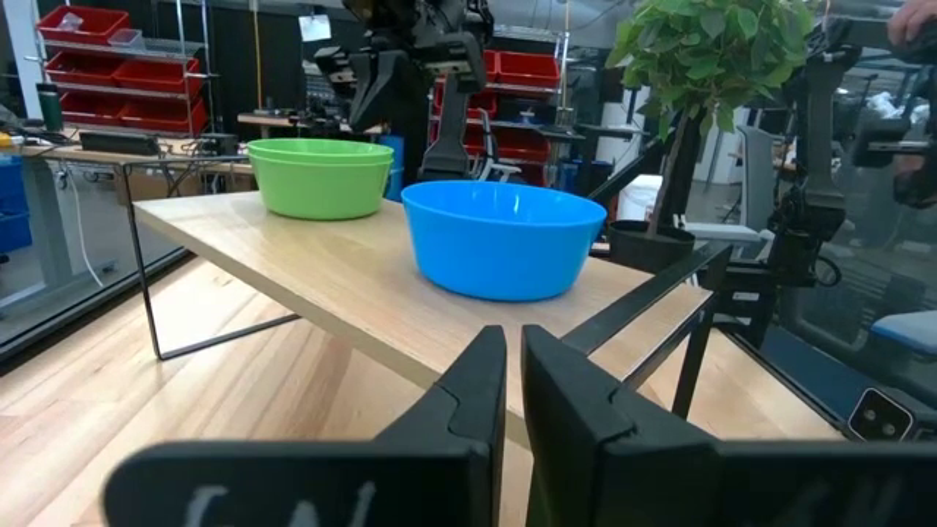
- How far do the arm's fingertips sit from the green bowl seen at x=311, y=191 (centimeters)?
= 29.8
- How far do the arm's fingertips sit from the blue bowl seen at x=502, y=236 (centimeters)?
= 12.4
